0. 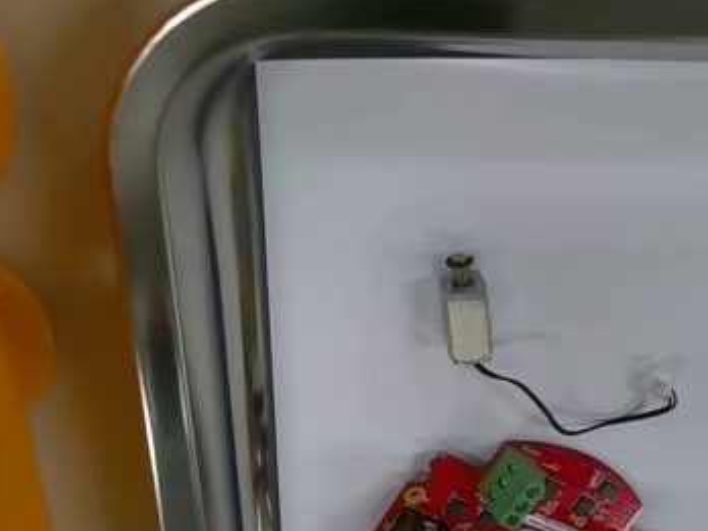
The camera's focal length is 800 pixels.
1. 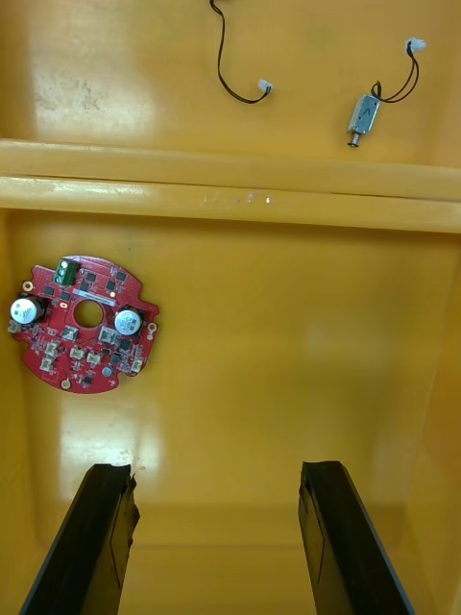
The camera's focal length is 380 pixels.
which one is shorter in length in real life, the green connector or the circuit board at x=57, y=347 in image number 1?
the green connector
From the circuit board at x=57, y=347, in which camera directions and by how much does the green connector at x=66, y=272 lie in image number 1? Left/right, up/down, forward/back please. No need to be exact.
1 centimeter right, 5 centimeters up and 1 centimeter back
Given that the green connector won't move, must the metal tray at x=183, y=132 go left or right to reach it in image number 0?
right
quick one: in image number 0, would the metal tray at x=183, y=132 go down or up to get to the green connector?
down
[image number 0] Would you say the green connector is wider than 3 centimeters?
no
